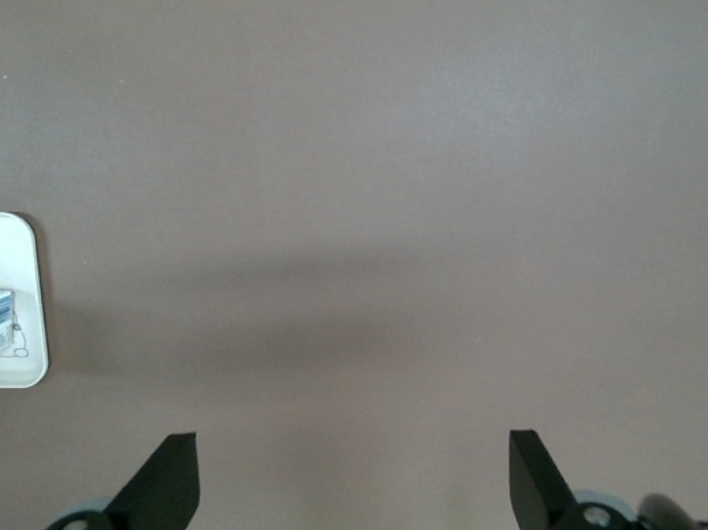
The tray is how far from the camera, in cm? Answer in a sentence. The estimated depth of the tray from the camera is 65.9 cm.
